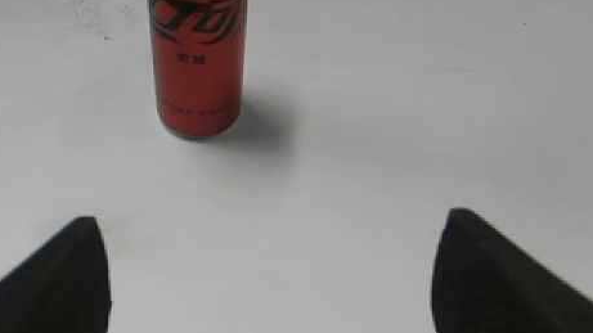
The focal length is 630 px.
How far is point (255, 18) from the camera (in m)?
0.47
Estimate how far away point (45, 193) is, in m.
0.36
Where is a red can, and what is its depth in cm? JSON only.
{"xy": [197, 14], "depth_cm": 31.5}
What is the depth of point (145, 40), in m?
0.45
